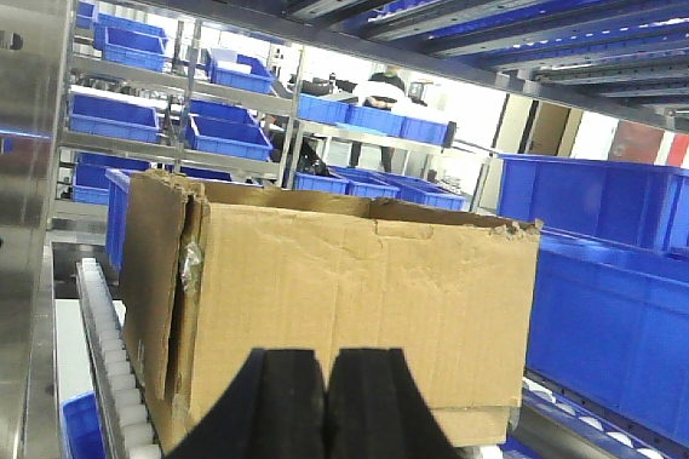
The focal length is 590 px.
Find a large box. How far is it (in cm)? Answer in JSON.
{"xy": [354, 281], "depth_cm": 47.0}
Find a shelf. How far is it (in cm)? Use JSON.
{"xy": [638, 426], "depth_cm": 67.4}
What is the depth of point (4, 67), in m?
0.268
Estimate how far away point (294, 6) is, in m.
0.958
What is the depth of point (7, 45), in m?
0.267
